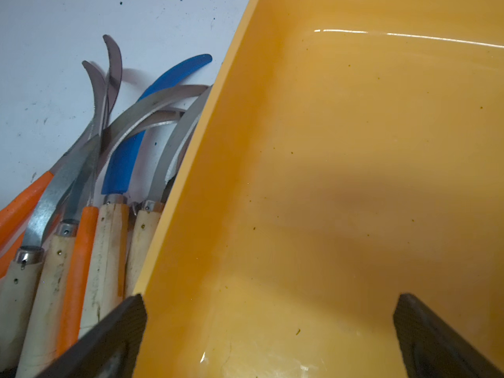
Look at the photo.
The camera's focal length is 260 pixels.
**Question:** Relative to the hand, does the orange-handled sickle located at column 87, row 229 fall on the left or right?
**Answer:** Left

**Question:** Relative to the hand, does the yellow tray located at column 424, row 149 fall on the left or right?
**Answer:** Right

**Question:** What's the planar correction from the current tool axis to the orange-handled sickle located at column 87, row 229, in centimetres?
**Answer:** Left 14.3 cm / down 4.6 cm

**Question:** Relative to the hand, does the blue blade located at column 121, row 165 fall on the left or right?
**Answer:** Left

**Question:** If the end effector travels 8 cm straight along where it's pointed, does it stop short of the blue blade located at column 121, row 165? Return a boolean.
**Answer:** True

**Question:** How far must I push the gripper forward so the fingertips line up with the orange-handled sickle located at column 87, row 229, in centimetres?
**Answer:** Approximately 9.4 cm

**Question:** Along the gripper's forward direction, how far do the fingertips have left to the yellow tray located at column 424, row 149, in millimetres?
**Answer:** Approximately 121 mm

